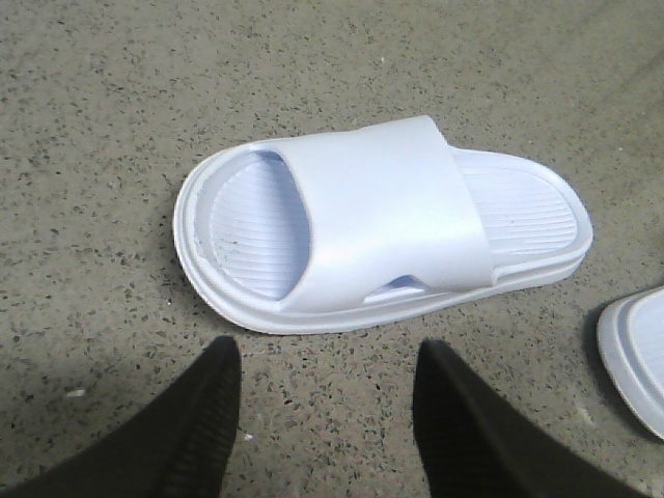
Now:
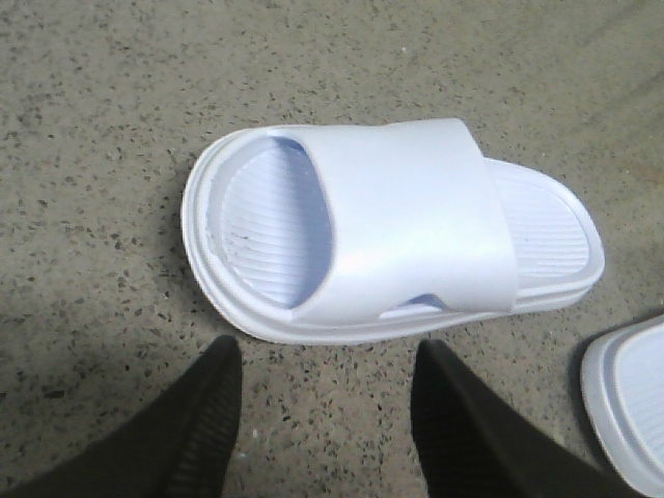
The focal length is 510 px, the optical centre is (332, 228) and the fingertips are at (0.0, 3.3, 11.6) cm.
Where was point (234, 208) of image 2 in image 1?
[222, 217]
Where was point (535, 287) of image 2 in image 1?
[522, 264]
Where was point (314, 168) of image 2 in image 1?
[292, 175]
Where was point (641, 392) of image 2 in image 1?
[656, 350]
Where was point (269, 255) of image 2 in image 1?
[258, 256]
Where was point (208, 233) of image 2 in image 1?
[196, 240]
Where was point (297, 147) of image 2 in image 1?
[278, 159]
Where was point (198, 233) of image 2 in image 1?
[188, 241]
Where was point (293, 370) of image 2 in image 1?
[291, 359]
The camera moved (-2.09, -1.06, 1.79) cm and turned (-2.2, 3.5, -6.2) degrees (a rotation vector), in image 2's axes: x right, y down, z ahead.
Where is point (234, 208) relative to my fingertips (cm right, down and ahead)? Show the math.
In image 1: (222, 217)
Lens distortion: small
Without the rotation = (222, 217) rotated by (2.2, -3.5, 6.2) degrees = (192, 183)
Parallax in x = 192 - 234 = -42 px
Pixels from centre = 192 - 332 = -140 px
Depth = (focal length * move right - pixels from centre * move ahead) / parallax = (510 * (-2.09) - (-140) * 1.79) / (-42) = (-1065.9 - (-250.6)) / (-42) = -815.3 / (-42) = 19.4 cm
Right of the camera = (x - centre x) * depth / focal length = (234 - 332) * 19.4 / 510 = -3.7 cm
Down from the camera = (y - centre y) * depth / focal length = (208 - 228) * 19.4 / 510 = -0.8 cm
Offset = (right, down, depth) - fingertips = (-3.7, -0.8, 19.4) - (0.0, 3.3, 11.6) = (-3.7, -4.1, 7.8) cm
Between the fingers? no
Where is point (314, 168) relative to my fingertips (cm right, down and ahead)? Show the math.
In image 1: (292, 175)
Lens distortion: small
Without the rotation = (292, 175) rotated by (2.2, -3.5, 6.2) degrees = (267, 149)
Parallax in x = 267 - 314 = -47 px
Pixels from centre = 267 - 332 = -65 px
Depth = (focal length * move right - pixels from centre * move ahead) / parallax = (510 * (-2.09) - (-65) * 1.79) / (-47) = (-1065.9 - (-116.35)) / (-47) = -949.55 / (-47) = 20.2 cm
Right of the camera = (x - centre x) * depth / focal length = (314 - 332) * 20.2 / 510 = -0.7 cm
Down from the camera = (y - centre y) * depth / focal length = (168 - 228) * 20.2 / 510 = -2.4 cm
Offset = (right, down, depth) - fingertips = (-0.7, -2.4, 20.2) - (0.0, 3.3, 11.6) = (-0.7, -5.7, 8.6) cm
Between the fingers? no
